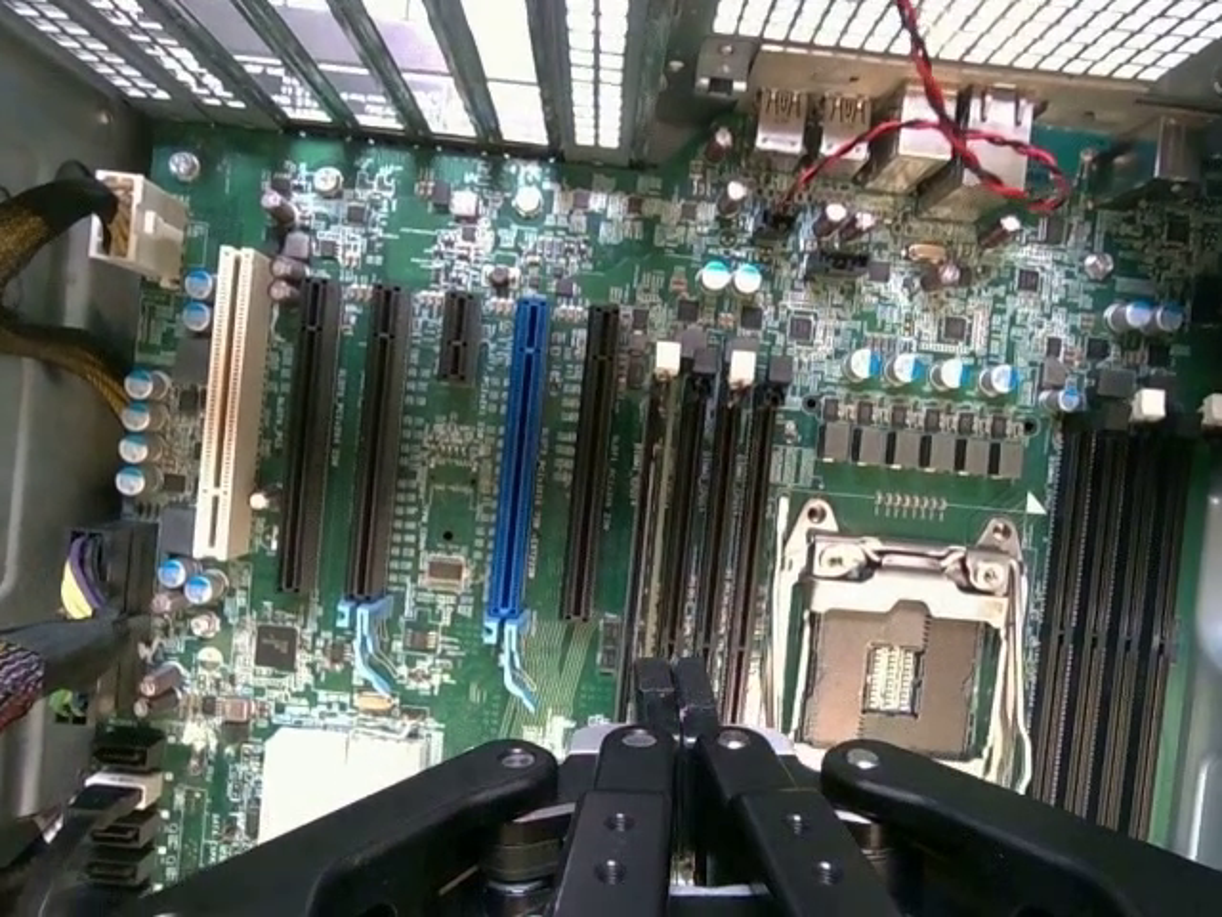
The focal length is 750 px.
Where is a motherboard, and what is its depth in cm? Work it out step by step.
Position in the image: (493, 428)
Edges: (127, 505), (1063, 493)
Size in the image = sqrt((1063 - 127)**2 + (505 - 493)**2) = 936 px
Physical size ~ 27.6 cm
Depth = focal length * physical size / size in the image = 750 * 27.6 / 936 = 22.1 cm
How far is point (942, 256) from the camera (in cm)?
21.8
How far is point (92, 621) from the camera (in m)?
0.163
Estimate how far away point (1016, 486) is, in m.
0.223
